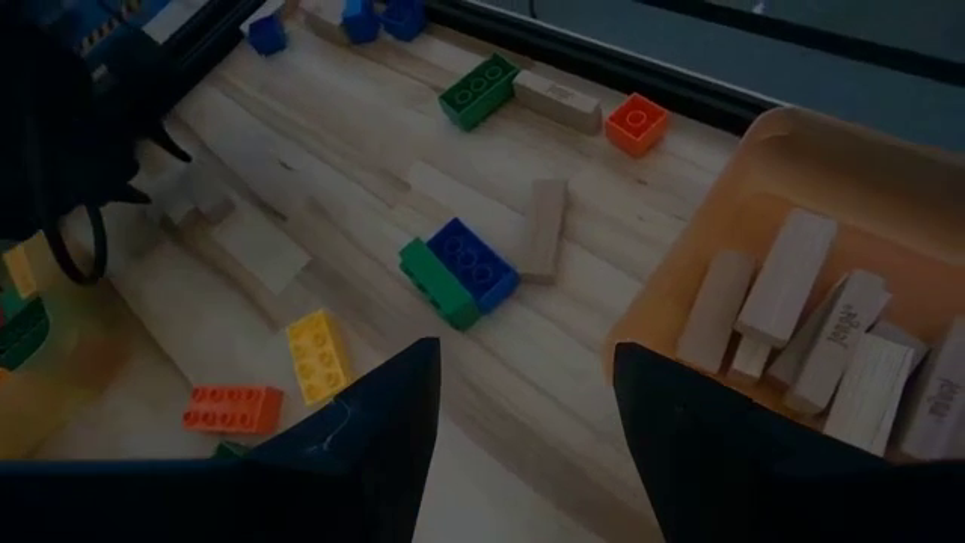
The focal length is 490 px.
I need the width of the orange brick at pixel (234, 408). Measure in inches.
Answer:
About 1.3 in
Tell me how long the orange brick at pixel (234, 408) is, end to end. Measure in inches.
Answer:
About 2.6 in
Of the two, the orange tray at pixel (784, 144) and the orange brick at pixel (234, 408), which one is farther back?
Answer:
The orange brick
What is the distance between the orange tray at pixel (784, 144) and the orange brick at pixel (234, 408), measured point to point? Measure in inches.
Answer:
About 15.5 in
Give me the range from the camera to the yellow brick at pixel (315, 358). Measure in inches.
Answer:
About 13.3 in
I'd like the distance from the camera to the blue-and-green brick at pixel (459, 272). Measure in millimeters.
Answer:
About 329 mm
